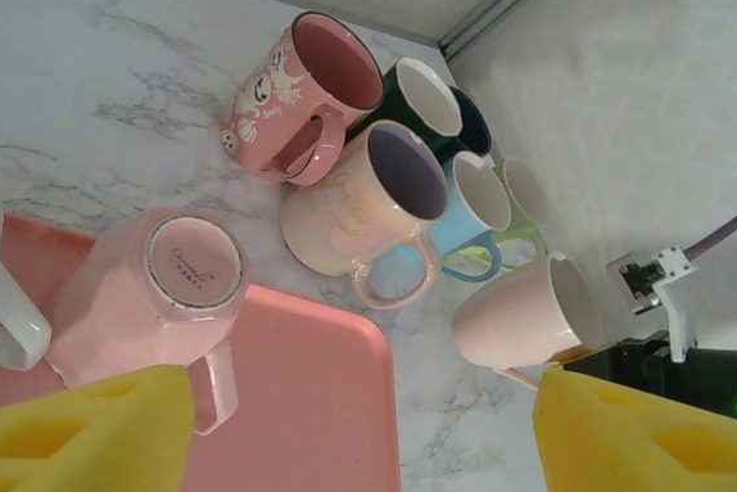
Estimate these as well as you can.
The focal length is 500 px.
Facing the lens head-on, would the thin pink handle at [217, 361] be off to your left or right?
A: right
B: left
A

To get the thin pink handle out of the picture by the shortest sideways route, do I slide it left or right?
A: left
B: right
A

